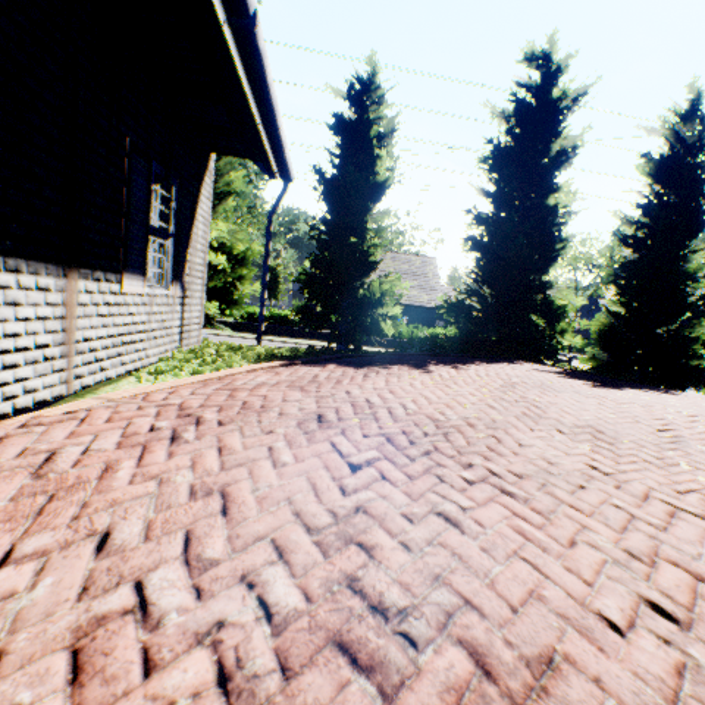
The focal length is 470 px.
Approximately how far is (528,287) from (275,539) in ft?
47.7

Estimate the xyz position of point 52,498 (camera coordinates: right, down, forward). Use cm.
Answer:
(-154, 76, 252)

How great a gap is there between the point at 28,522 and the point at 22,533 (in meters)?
0.11

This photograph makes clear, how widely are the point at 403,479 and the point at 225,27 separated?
13.1 ft

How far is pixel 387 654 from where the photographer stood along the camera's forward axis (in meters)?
1.56

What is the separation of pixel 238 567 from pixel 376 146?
46.0 feet

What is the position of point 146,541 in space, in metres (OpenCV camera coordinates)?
(-0.93, 0.86, 2.17)

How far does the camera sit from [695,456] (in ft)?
13.9

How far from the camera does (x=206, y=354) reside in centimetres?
759

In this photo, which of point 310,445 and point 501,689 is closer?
point 501,689

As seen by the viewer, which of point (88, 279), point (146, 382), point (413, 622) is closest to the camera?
point (413, 622)

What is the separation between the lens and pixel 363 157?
15170 mm

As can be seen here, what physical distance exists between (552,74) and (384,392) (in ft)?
47.2

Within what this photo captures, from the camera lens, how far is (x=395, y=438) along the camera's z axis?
413 cm

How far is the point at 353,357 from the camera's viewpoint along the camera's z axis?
893cm

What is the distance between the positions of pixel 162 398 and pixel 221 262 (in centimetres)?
983

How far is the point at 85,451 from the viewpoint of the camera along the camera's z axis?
321 cm

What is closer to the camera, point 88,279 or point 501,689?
point 501,689

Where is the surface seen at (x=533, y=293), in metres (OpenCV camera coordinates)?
(5.93, -1.92, 14.97)

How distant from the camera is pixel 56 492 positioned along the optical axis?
2587mm

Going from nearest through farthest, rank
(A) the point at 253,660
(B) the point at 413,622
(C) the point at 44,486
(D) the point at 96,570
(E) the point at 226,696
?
(E) the point at 226,696 < (A) the point at 253,660 < (B) the point at 413,622 < (D) the point at 96,570 < (C) the point at 44,486

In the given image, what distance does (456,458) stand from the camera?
371 centimetres

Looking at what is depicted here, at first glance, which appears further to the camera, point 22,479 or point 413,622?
point 22,479
